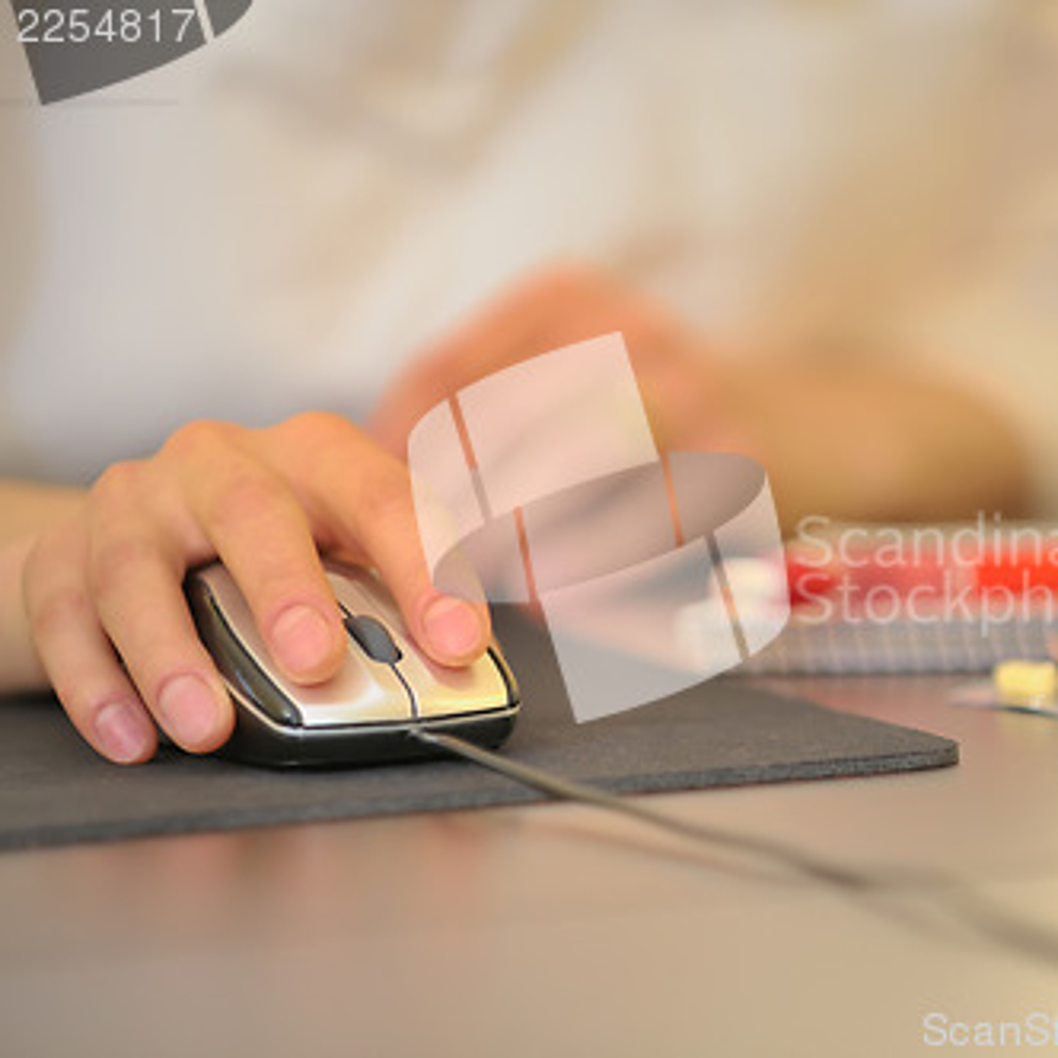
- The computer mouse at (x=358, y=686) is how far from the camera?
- 0.719 meters
